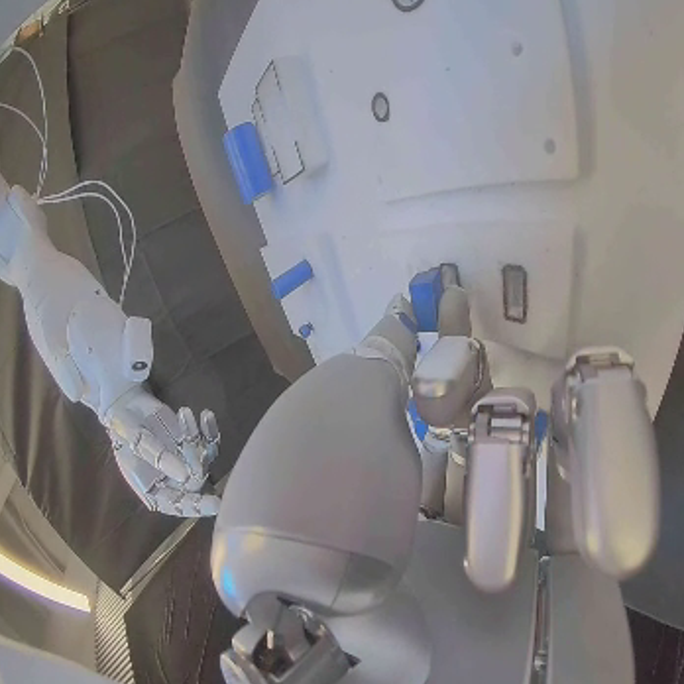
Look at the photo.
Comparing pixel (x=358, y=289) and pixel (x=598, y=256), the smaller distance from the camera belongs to pixel (x=598, y=256).
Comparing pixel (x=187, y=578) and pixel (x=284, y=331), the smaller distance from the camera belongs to pixel (x=284, y=331).
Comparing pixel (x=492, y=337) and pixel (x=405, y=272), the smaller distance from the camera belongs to pixel (x=492, y=337).
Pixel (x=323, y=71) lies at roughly 141mm from the camera.
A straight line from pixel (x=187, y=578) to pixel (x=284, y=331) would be 1016mm long.
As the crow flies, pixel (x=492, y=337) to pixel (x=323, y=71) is 166mm.
